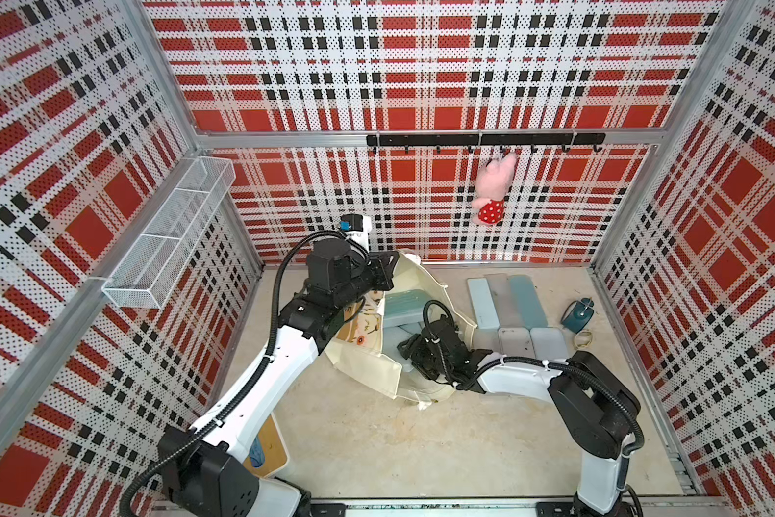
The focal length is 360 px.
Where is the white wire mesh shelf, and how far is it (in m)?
(145, 278), 0.694 m
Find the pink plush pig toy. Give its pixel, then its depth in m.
(492, 180), 0.933 m
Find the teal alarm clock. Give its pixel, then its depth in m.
(577, 315), 1.000 m
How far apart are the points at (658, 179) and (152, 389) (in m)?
1.352
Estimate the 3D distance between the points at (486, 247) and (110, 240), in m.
1.017
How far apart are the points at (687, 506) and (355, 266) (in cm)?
87.9
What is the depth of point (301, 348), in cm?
50.7
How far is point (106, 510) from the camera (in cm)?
65.7
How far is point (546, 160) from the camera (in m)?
0.990
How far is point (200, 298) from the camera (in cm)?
96.4
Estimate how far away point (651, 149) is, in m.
0.948
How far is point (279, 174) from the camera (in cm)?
101.4
